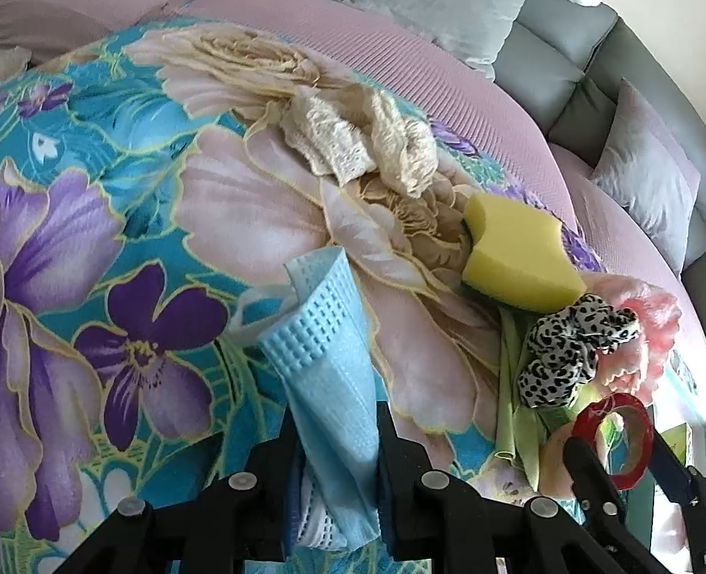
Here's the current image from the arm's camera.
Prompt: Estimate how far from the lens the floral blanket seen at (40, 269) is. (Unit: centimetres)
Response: It's about 11.4 cm away.

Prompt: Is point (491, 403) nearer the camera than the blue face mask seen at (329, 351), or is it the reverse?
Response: The blue face mask seen at (329, 351), it seems.

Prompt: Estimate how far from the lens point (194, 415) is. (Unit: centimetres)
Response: Around 11.8 cm.

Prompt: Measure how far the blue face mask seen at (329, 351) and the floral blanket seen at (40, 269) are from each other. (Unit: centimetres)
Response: Best guess: 13.7 cm.

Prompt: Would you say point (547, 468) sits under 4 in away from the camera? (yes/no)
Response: no

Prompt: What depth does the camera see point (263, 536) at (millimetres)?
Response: The camera is 59 mm from point (263, 536).

